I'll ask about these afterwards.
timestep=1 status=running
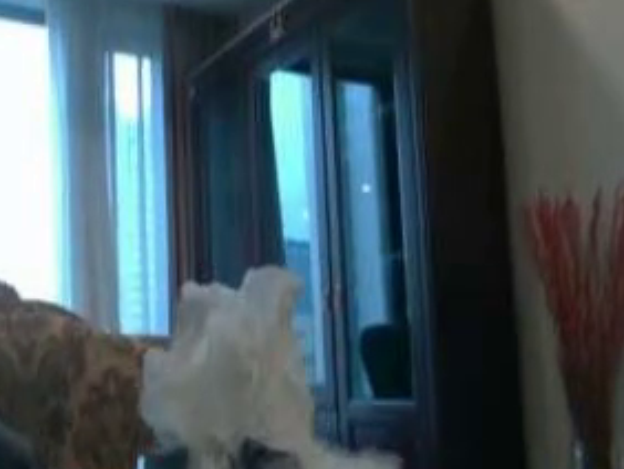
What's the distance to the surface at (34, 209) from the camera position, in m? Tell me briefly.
Somewhere near 3.6 m.
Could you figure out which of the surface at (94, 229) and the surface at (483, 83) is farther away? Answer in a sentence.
The surface at (94, 229) lies farther out.
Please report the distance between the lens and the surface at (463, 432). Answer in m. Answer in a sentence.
It's 2.5 m away.
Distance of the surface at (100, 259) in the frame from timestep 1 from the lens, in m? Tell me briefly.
3.6 m, roughly.
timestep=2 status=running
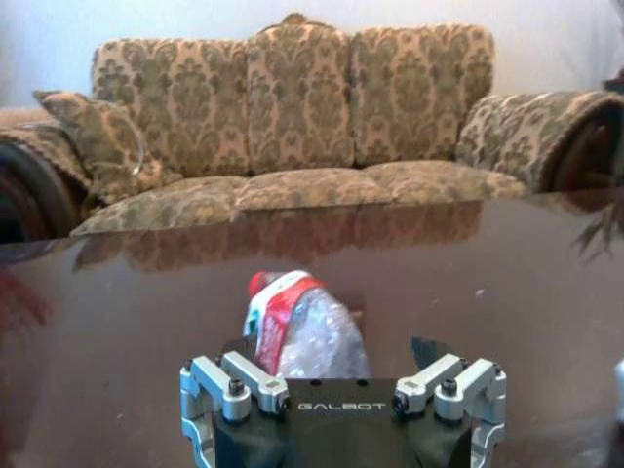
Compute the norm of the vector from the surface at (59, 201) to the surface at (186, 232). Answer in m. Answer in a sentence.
It comes to 0.7 m.
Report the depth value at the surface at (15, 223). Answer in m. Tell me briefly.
1.1 m or so.
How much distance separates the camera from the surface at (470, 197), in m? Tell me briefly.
About 1.1 m.
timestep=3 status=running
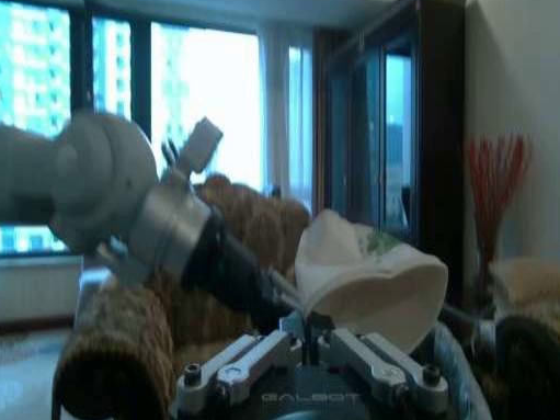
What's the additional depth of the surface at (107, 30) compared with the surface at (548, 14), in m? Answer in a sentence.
Depth difference is 1.5 m.
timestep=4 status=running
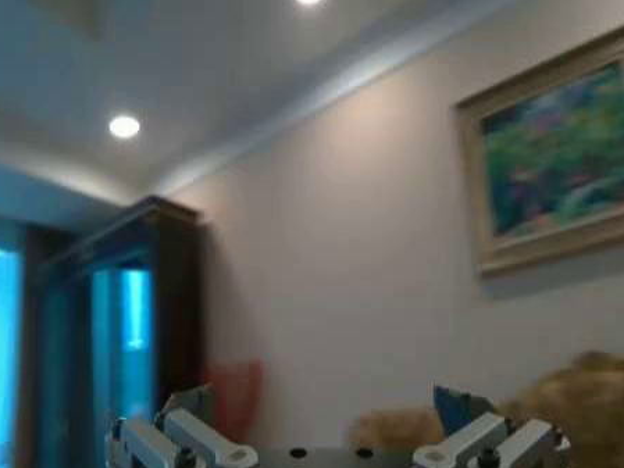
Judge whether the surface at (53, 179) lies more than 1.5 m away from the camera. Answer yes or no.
yes
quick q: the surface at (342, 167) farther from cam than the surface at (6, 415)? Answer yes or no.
no
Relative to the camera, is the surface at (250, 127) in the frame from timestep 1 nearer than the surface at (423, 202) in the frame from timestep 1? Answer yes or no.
no
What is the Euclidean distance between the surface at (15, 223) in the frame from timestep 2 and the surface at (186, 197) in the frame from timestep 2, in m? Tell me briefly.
Approximately 0.6 m.
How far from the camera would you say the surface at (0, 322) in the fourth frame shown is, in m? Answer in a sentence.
It's about 3.6 m away.
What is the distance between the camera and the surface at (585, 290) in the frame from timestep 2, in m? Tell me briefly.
0.4 m or so.
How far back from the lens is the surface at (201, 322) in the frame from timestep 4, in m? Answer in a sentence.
It's 3.0 m away.
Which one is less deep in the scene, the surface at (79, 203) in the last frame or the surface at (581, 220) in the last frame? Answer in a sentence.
The surface at (581, 220) in the last frame is in front.
